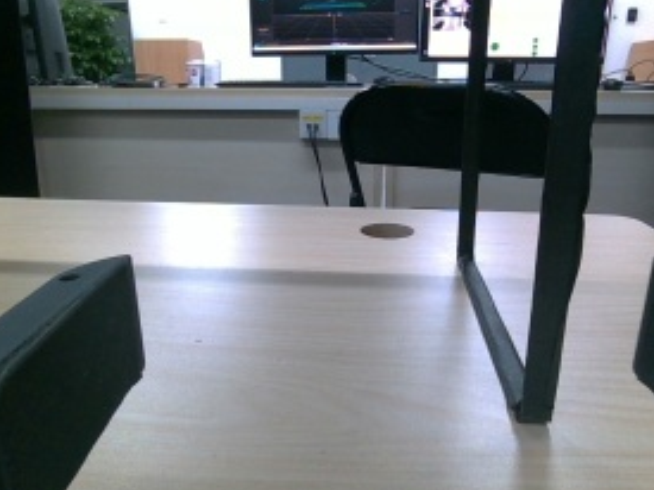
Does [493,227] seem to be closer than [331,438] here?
No

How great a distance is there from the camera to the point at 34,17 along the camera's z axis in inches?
80.36

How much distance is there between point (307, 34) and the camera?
1860 mm

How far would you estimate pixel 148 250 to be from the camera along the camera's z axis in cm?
43.5

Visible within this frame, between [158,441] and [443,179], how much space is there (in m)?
1.378

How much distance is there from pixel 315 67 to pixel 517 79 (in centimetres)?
85.8

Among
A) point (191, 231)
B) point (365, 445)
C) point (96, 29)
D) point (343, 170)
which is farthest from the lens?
point (96, 29)

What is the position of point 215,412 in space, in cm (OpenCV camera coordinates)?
(-4.8, 7.3, 22.7)

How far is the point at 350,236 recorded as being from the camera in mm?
468

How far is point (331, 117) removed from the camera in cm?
157.6

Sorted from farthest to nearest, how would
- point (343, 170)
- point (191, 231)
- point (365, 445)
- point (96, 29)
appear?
point (96, 29) → point (343, 170) → point (191, 231) → point (365, 445)

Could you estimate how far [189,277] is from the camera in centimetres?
37.8

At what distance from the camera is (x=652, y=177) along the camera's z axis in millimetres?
1475

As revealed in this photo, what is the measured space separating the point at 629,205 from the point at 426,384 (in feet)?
5.033

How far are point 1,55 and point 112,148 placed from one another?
403mm

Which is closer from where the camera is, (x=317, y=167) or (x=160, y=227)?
(x=160, y=227)

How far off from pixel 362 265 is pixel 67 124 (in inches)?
61.74

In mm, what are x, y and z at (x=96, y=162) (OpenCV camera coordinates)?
(-745, -265, 1687)

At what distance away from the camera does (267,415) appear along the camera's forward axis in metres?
0.225

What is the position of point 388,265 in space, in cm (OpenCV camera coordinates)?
(4.8, 1.6, 40.2)

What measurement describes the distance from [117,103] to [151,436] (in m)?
1.595

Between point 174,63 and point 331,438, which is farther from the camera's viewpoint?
point 174,63

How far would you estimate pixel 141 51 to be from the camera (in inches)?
157.51
